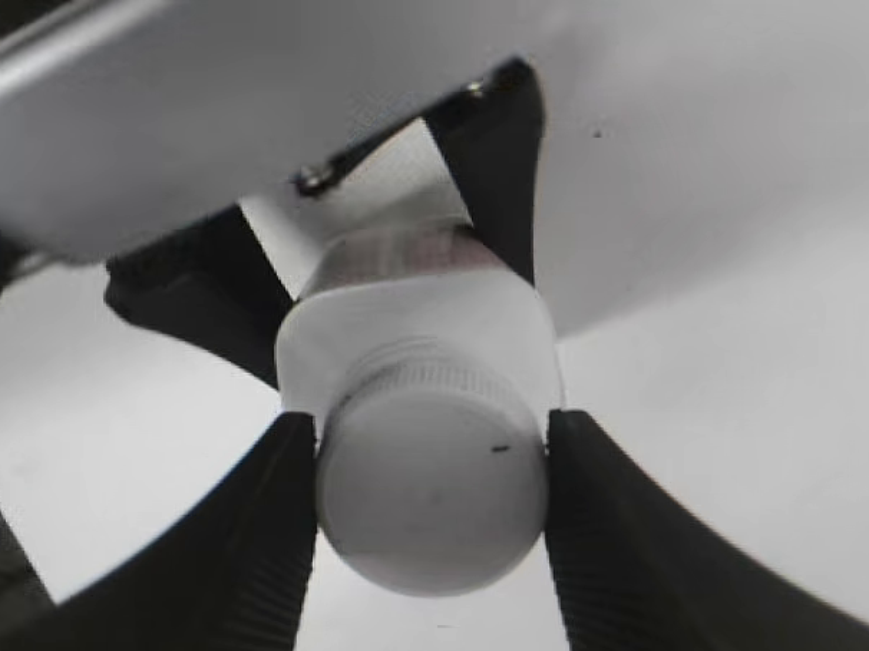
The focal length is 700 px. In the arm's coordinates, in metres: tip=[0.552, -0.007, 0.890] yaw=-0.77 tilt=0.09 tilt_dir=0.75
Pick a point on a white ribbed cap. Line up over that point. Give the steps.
White ribbed cap: pixel (430, 493)
Where the gripper would land: (434, 465)
Gap right in the image ≈ -0.001 m
Gap up in the image ≈ 0.002 m
Image right, in the arm's axes = (cos(yaw), sin(yaw)) = (cos(-0.77), sin(-0.77)) = (0.718, -0.696)
Image up, in the arm's axes = (-sin(yaw), cos(yaw)) = (0.696, 0.718)
Move = gap right × image right + gap up × image up = -0.001 × (0.718, -0.696) + 0.002 × (0.696, 0.718) = (0.001, 0.002) m
New position = tip + move = (0.552, -0.007) + (0.001, 0.002) = (0.553, -0.005) m
Distance to move = √(0.001² + 0.002²) = 0.002 m
Lined up before moving (within 0.02 m)? 0.002 < 0.02, so yes
